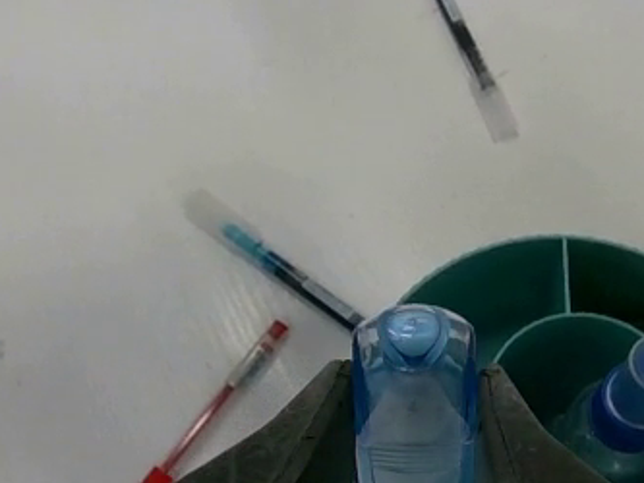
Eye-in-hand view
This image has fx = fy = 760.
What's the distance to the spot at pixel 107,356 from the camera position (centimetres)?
37.3
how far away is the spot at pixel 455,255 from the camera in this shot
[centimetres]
37.8
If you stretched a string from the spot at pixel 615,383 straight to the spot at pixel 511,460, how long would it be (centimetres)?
11.4
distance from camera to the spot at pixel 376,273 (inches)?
14.9
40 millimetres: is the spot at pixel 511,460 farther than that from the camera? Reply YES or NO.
YES
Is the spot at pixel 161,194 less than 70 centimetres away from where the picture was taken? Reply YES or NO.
YES
